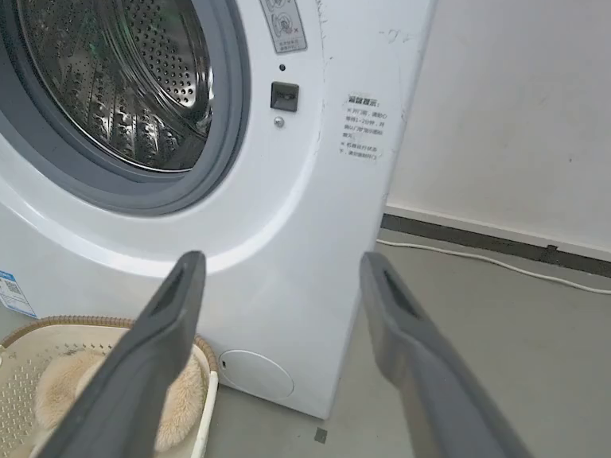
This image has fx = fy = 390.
camera range to the spot at pixel (313, 304) - 42 centimeters.
the spot at pixel (71, 370) camera range - 50 centimeters.
the spot at pixel (13, 263) observed depth - 56 centimeters.
farther one between the spot at pixel (459, 395) and the spot at pixel (424, 200) - The spot at pixel (424, 200).
the spot at pixel (79, 341) range from camera - 53 centimeters.
